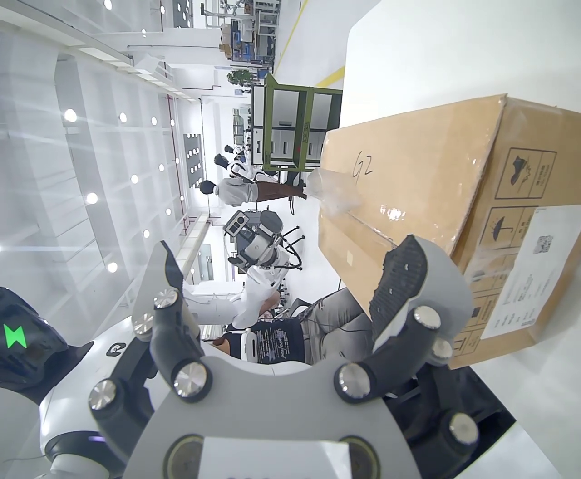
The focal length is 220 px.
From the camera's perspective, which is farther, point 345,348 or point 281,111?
point 281,111

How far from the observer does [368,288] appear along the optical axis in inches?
10.64

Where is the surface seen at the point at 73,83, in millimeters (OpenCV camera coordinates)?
(-3878, -2788, 3640)

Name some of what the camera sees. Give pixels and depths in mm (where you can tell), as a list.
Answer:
- cardboard box [408,190]: 187 mm
- white label [522,281]

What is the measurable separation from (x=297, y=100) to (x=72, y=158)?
4593 mm

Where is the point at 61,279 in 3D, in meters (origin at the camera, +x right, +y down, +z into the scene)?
(-3.920, 0.830, 3.632)

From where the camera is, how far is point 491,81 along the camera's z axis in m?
0.24

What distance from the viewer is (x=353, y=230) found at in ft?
0.98

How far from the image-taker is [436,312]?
0.224 feet

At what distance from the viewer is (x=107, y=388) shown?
0.198 ft

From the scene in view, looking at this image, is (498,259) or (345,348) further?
(345,348)

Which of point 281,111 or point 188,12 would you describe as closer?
point 281,111

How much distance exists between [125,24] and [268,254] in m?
6.68

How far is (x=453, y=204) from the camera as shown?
145 mm

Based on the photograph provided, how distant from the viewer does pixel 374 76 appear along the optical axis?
0.50 metres

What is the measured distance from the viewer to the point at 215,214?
21.904 ft

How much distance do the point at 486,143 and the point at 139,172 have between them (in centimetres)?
648.2

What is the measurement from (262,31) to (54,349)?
21.818 feet
